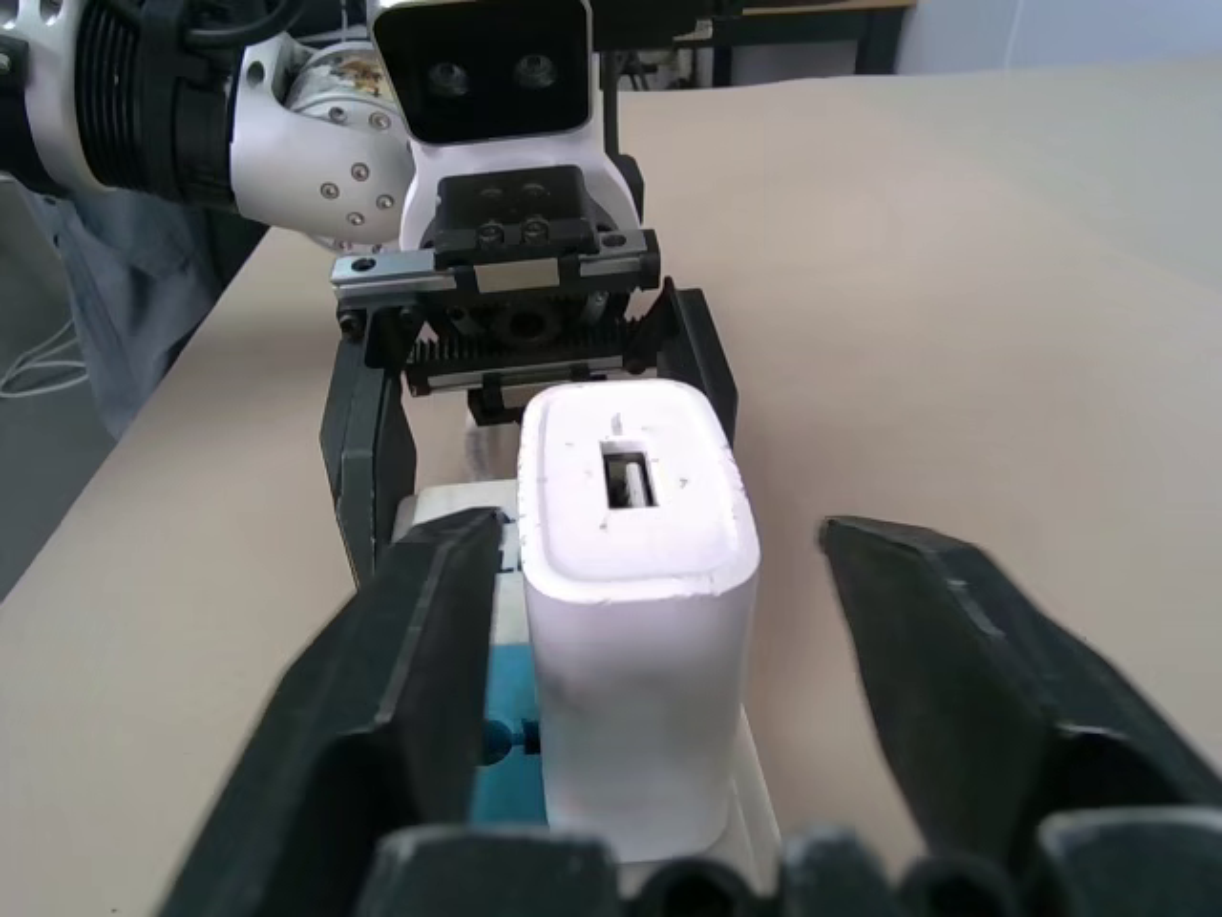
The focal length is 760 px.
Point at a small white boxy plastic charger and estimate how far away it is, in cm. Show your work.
Position in the image: (634, 511)
Opposite edges: (529, 627), (750, 613)
Size in the image = √((750 − 529)² + (627 − 613)²) = 221 px
Actual size ≈ 2.5 cm
Depth = focal length × actual size ÷ size in the image = 760 × 2.5 ÷ 221 = 8.6 cm
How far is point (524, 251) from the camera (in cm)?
16.1
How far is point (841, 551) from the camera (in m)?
0.105
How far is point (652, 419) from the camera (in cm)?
10.4
